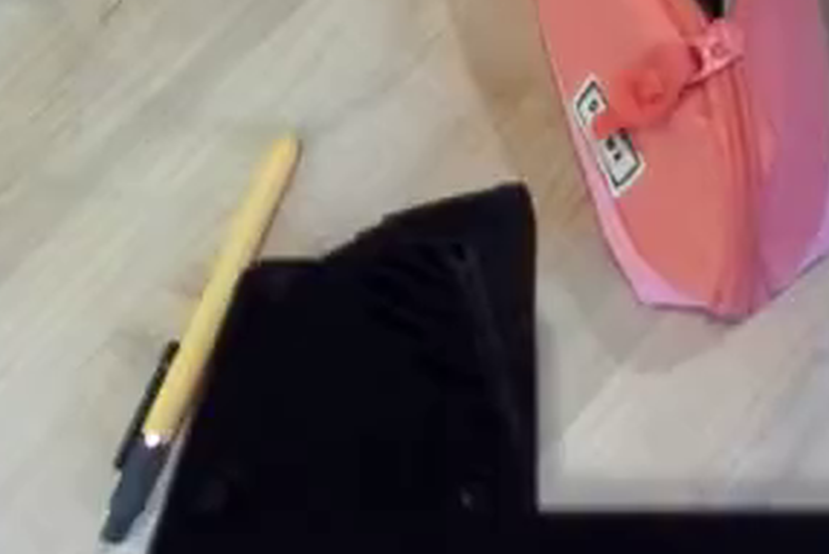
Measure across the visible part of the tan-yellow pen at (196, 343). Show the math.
True size ≈ 14.6 cm
Edges: (107, 541), (291, 134)
Size in the image = sqrt((291 - 107)^2 + (541 - 134)^2) = 447 px
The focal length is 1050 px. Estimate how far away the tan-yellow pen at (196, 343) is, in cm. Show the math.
Depth = focal length * true size / size in the image = 1050 * 14.6 / 447 = 34.3 cm
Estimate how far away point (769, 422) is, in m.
0.347
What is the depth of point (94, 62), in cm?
40.5
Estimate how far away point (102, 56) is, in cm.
40.6
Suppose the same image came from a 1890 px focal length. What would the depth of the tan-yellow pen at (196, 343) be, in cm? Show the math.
Depth = focal length * true size / size in the image = 1890 * 14.6 / 447 = 61.7 cm
